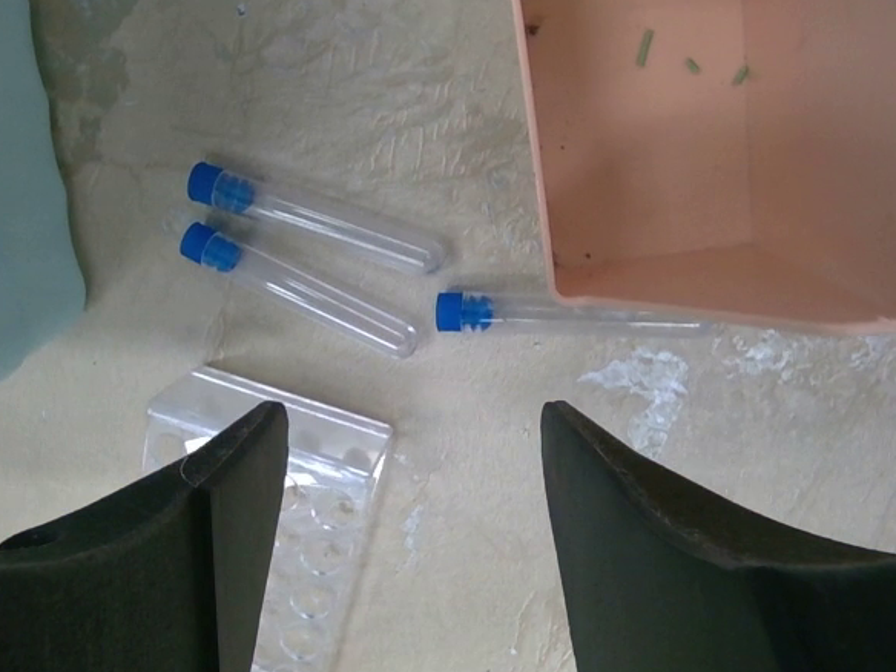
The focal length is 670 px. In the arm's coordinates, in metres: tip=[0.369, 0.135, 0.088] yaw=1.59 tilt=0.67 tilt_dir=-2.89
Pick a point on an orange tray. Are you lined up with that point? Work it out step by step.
Orange tray: at (711, 152)
Where the gripper would land if lowered vertically: (457, 337)
Offset right in the picture ≈ 0.073 m
Offset up in the picture ≈ 0.060 m
Picture right, in the arm's axes = (cos(yaw), sin(yaw)) = (cos(1.59), sin(1.59)) = (-0.019, 1.000)
Picture up, in the arm's axes = (-sin(yaw), cos(yaw)) = (-1.000, -0.019)
Move = offset right × picture right + offset up × picture up = 0.073 × (-0.019, 1.000) + 0.060 × (-1.000, -0.019) = (-0.061, 0.072) m
Goal = tip + move = (0.369, 0.135) + (-0.061, 0.072) = (0.308, 0.207) m
Length of the move = √((-0.061)² + 0.072²) = 0.094 m
Lined up (within 0.02 m)? 0.094 ≥ 0.02, so no
